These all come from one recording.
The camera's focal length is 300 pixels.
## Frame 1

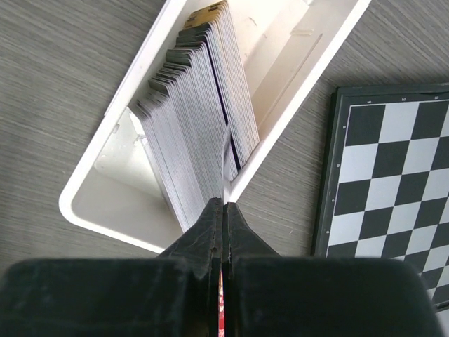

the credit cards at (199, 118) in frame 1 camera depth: 182 mm.
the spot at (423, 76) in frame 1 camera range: 281 mm.
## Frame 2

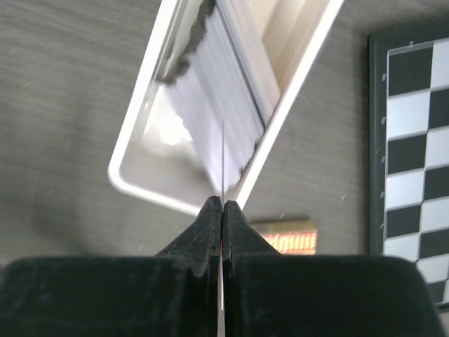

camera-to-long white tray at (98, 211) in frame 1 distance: 197 mm.
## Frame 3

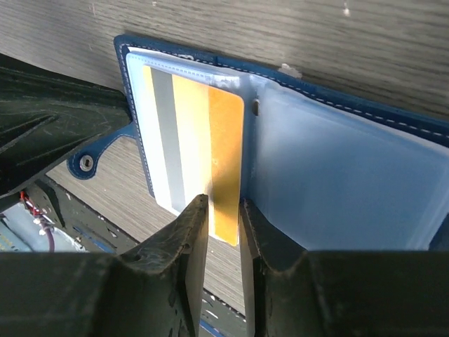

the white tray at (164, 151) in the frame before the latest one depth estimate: 267 mm.
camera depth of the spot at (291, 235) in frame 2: 290 mm.
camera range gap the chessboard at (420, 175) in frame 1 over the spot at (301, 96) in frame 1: 114 mm.
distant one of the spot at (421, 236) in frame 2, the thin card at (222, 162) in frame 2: The spot at (421, 236) in frame 2.
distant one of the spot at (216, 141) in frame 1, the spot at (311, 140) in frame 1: The spot at (311, 140) in frame 1.
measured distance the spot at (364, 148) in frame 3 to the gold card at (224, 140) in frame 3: 56 mm.
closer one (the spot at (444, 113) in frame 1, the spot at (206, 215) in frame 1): The spot at (206, 215) in frame 1.
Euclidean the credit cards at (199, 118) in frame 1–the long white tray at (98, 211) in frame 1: 89 mm.
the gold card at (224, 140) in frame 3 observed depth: 129 mm.
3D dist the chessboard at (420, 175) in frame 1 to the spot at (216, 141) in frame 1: 233 mm.
